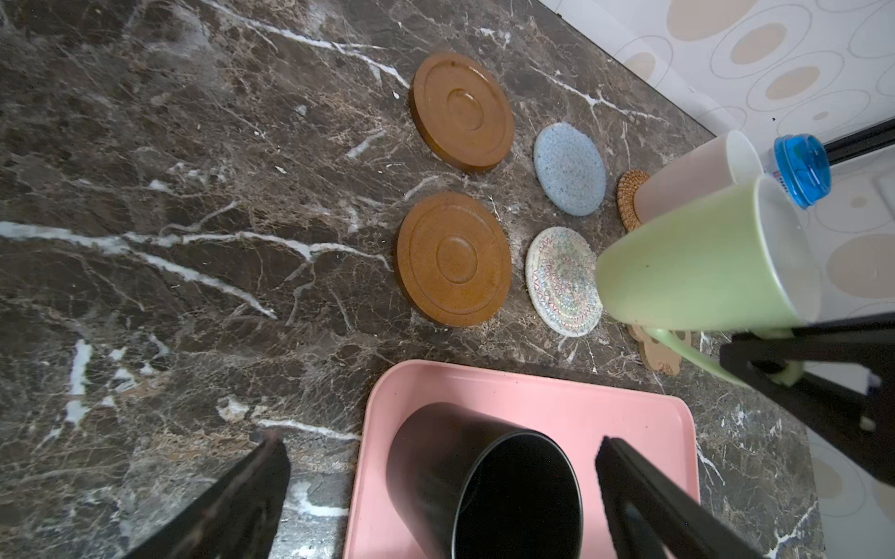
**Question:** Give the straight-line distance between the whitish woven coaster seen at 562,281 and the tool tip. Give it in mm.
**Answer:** approx. 257 mm

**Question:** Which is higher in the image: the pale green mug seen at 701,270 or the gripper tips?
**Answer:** the pale green mug seen at 701,270

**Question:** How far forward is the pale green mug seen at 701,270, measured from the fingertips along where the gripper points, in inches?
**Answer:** approx. 3.9 in

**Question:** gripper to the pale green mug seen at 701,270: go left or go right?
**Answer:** right

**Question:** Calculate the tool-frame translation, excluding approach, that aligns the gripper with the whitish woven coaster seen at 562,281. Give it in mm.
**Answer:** right: 121 mm / down: 57 mm

